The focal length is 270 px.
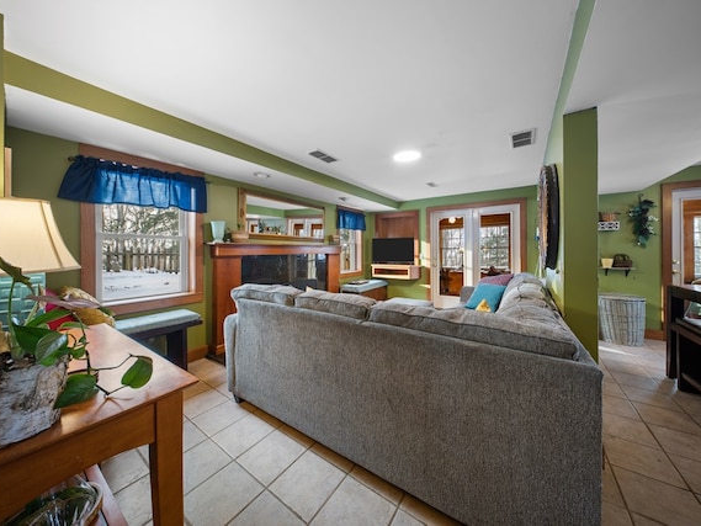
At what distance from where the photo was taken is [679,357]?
2.51 m

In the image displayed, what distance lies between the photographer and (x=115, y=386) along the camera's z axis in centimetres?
87

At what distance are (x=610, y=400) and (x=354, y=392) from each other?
7.46 ft

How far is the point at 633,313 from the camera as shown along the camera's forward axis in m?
3.57

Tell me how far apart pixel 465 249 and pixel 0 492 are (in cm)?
558

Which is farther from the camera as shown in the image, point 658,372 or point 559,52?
point 658,372

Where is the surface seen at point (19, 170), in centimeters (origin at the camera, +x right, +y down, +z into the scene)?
(-249, -69, 192)

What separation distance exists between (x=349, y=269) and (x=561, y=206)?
4083 mm

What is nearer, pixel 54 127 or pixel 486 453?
pixel 486 453

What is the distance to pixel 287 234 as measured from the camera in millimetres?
4208

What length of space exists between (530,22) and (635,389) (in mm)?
2948

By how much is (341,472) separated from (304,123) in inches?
98.9

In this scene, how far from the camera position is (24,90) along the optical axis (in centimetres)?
147

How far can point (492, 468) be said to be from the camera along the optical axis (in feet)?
3.63

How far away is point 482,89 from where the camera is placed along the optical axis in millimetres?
1920

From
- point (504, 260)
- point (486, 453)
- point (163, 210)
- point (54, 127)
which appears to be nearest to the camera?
point (486, 453)

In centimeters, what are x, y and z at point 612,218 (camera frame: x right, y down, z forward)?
(374, -64, 417)

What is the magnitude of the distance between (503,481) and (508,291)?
196 cm

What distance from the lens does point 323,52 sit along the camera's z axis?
1.53 meters

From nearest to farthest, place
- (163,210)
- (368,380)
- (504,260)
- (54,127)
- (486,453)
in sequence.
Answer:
(486,453)
(368,380)
(54,127)
(163,210)
(504,260)

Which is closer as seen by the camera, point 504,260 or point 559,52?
point 559,52

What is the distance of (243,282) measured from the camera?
11.0ft

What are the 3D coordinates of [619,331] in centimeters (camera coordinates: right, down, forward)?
(335, 87, 365)
